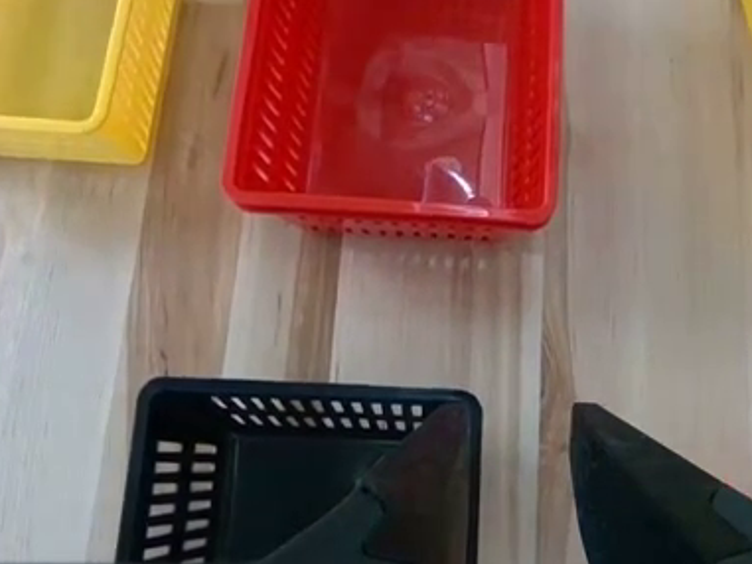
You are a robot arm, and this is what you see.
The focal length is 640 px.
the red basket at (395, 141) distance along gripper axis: 20.5 cm
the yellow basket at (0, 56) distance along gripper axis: 22.1 cm
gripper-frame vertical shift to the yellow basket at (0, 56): up 7.3 cm
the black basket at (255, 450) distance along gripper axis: 13.0 cm
